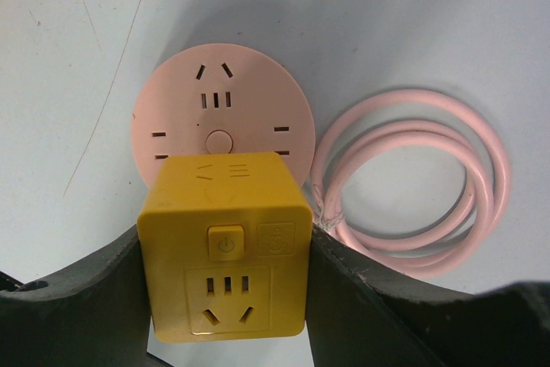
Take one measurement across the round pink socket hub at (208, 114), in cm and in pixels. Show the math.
Actual span ≈ 9.5 cm
Edge pixels: (133, 114), (311, 114)
Apparent span = 311 - 133 = 178 px
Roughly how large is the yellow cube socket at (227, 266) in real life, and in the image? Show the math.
Actual span ≈ 7.8 cm
Edge pixels: (221, 155), (231, 339)
Apparent span = √((231 - 221)² + (339 - 155)²) = 184 px
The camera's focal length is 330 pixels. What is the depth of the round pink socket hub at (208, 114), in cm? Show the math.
Depth = focal length × actual span / apparent span = 330 × 9.5 / 178 = 17.6 cm
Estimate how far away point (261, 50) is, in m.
0.185
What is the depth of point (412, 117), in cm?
18.5
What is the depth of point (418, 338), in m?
0.055
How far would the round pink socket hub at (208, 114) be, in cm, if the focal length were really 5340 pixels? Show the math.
Depth = focal length × actual span / apparent span = 5340 × 9.5 / 178 = 285.0 cm
